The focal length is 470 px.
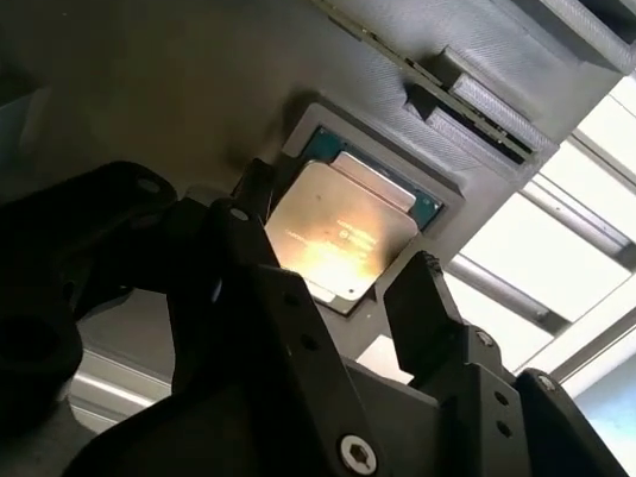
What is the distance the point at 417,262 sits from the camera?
0.493ft

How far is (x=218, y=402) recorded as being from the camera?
0.071m

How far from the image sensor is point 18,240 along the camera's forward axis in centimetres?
7.5

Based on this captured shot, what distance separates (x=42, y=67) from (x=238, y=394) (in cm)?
11.8

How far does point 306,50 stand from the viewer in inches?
5.30

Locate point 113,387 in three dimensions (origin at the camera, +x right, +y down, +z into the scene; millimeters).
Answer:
(-94, 68, 214)

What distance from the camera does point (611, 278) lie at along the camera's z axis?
0.185 meters

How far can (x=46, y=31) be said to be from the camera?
0.131 meters

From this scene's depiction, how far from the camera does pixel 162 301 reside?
0.591ft

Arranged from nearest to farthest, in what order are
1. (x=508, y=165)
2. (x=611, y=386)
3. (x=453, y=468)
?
(x=453, y=468)
(x=508, y=165)
(x=611, y=386)

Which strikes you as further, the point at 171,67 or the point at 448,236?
the point at 448,236

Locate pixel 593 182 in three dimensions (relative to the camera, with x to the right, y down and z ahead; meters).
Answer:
(0.097, -0.020, 0.165)

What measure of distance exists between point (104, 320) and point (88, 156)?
0.230ft

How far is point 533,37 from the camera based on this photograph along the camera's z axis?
132 mm

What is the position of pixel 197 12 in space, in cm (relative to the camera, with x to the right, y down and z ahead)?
(-3.3, -6.2, 12.9)

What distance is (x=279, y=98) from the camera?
0.141 metres

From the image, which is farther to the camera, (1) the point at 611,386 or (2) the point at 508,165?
(1) the point at 611,386

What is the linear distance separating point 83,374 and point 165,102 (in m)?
0.136

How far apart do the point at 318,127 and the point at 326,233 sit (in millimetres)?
33

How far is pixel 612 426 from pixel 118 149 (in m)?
0.262

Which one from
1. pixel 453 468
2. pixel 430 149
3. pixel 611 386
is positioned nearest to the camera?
pixel 453 468

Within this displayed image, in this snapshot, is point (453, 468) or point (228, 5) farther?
point (228, 5)

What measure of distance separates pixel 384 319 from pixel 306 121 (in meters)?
0.088
